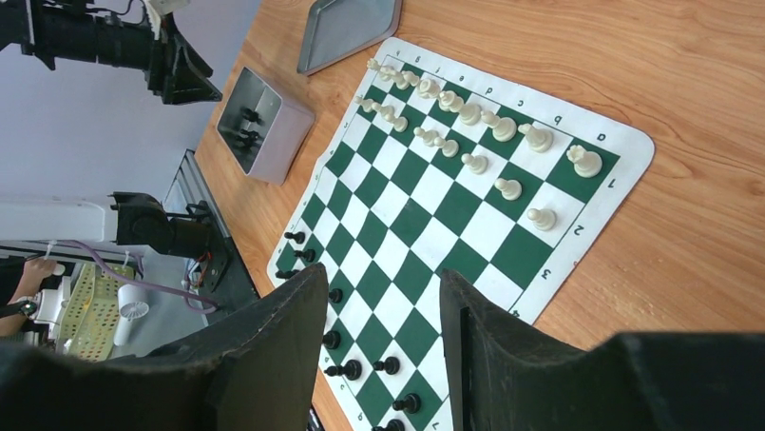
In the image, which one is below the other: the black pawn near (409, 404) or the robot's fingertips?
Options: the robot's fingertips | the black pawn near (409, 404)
the black pawn near (409, 404)
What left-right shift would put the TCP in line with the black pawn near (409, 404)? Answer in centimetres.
Right 1.5 centimetres
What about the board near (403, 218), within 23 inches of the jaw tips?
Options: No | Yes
Yes
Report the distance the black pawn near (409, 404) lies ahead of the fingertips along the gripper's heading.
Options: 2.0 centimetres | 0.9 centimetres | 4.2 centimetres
2.0 centimetres
